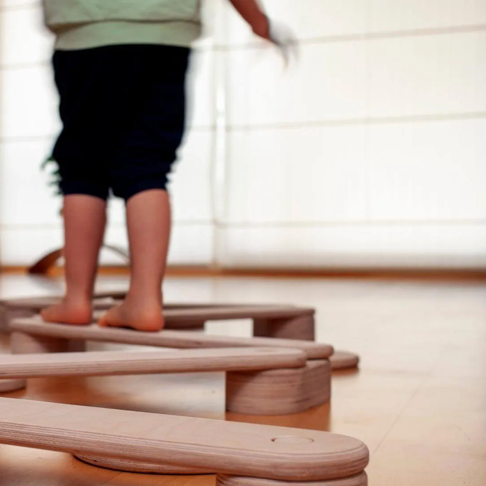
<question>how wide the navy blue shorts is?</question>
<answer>0.24m</answer>
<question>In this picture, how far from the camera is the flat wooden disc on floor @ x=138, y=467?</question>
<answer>1.37m</answer>
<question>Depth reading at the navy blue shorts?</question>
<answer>2.14m</answer>
